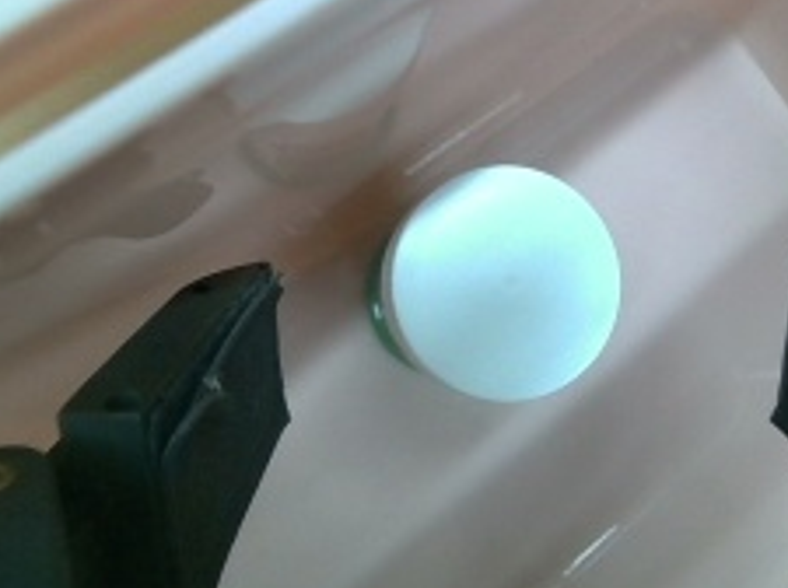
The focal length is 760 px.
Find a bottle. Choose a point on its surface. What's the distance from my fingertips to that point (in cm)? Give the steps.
Where the fingertips would meet: at (524, 313), depth ≈ 11.4 cm
Bottle: at (506, 278), depth ≈ 12.6 cm
Ahead = object depth - fingertip depth = 12.6 - 11.4 = 1.2 cm
Right of the fingertips ≈ -0.2 cm
Down from the fingertips ≈ -0.5 cm
Straight-line distance = sqrt(ahead^2 + right^2 + down^2) = sqrt(1.2^2 + (-0.2)^2 + (-0.5)^2) = 1.3 cm
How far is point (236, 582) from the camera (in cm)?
16.5
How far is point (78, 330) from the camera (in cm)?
16.5
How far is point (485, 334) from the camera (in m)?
0.12
